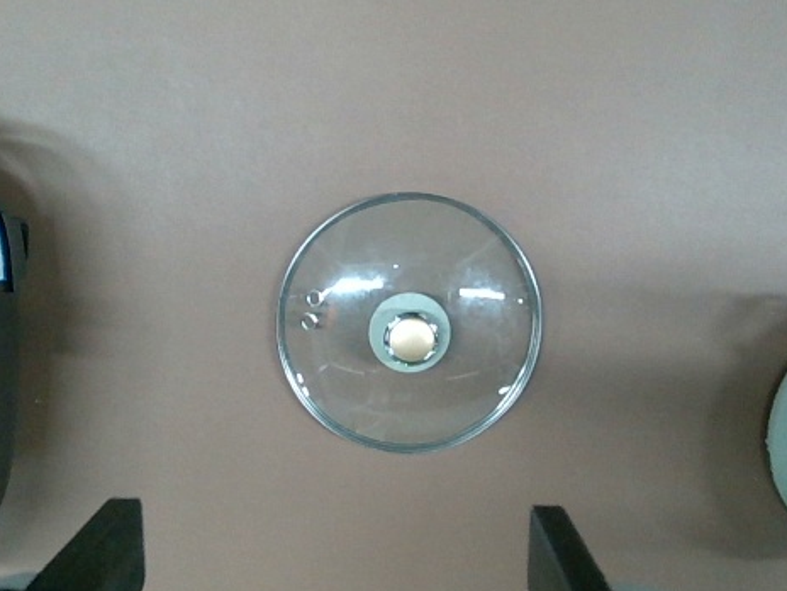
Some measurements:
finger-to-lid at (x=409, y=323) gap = 38 cm
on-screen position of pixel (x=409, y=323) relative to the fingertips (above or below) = above
